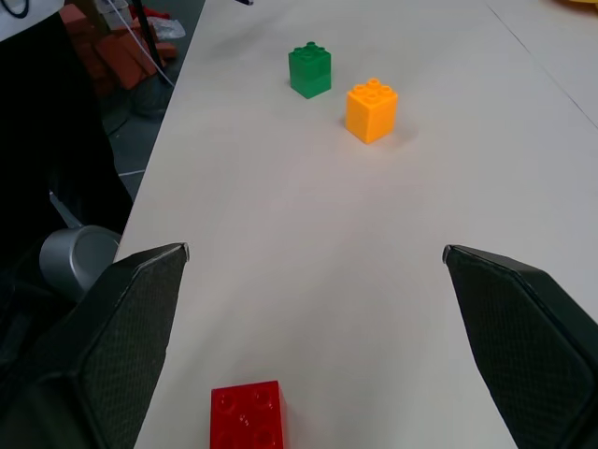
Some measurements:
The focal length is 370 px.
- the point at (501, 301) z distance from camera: 0.075 m
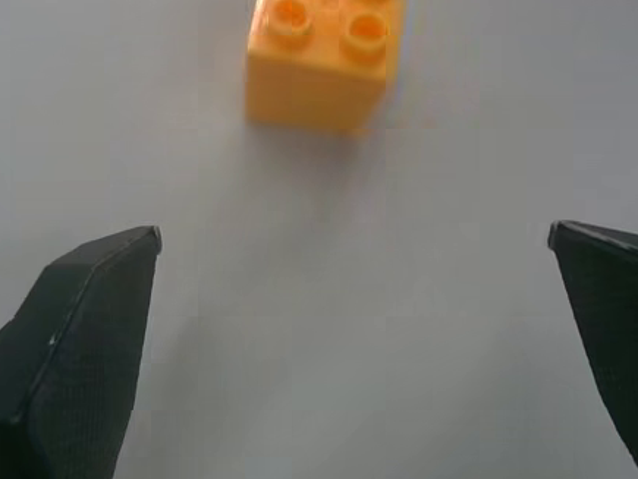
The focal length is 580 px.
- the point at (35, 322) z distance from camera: 0.064 m
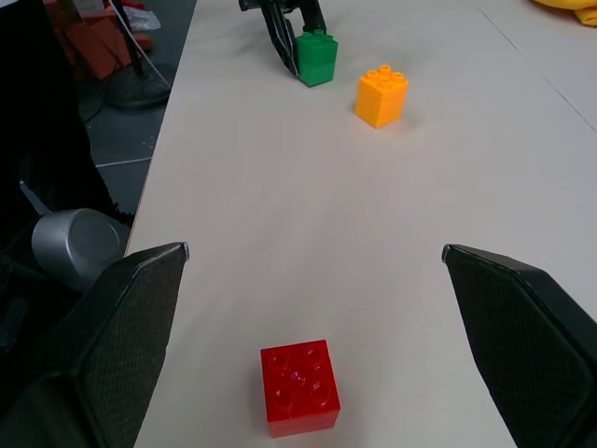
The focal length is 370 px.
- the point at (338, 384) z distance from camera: 0.182 m
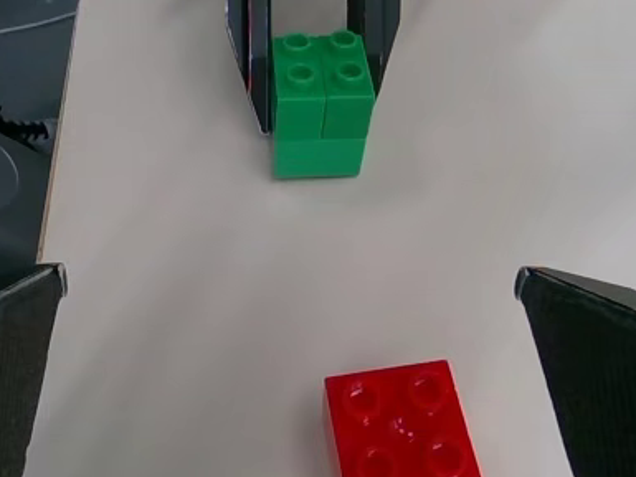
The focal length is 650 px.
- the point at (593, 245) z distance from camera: 0.213 m
